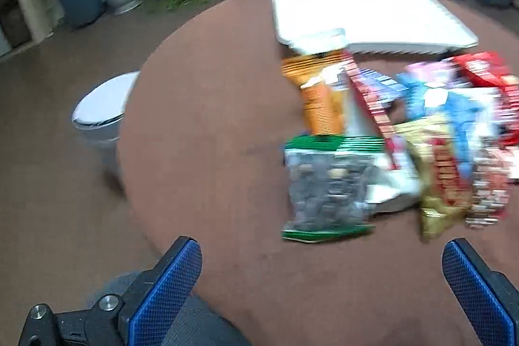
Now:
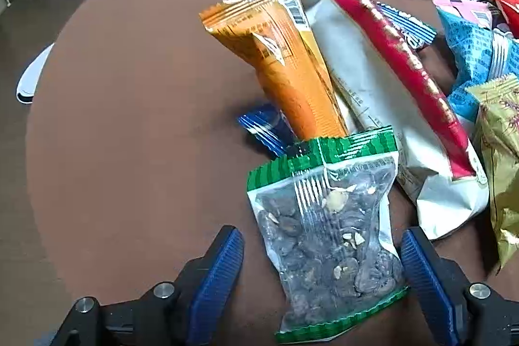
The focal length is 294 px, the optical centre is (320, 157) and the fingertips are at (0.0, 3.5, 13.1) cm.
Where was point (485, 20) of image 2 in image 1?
[443, 77]
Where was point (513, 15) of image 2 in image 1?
[466, 70]
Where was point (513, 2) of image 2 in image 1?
[469, 59]
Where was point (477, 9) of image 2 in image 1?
[439, 69]
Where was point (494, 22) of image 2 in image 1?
[456, 76]
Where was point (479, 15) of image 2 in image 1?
[438, 74]
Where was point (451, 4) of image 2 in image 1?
[419, 68]
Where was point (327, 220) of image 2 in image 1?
[327, 181]
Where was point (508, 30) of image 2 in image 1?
[465, 80]
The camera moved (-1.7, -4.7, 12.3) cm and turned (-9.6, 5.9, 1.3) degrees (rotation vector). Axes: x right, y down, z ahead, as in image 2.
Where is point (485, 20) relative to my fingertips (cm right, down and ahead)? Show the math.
In image 1: (443, 77)
Lens distortion: too large to triangulate
Depth by eye ≈ 16.6 cm
Right of the camera ≈ 11.5 cm
Down from the camera ≈ -9.6 cm
Offset = (right, down, depth) - fingertips = (11.5, -9.6, 16.6) - (0.0, 3.5, 13.1) = (11.5, -13.1, 3.5) cm
Would closing now pinch that exact spot? no
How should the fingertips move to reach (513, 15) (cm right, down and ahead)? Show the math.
In image 1: (466, 70)
Lens distortion: too large to triangulate
Depth by eye ≈ 16.3 cm
Right of the camera ≈ 14.1 cm
Down from the camera ≈ -10.4 cm
Offset = (right, down, depth) - fingertips = (14.1, -10.4, 16.3) - (0.0, 3.5, 13.1) = (14.1, -13.9, 3.2) cm
Would closing now pinch that exact spot? no
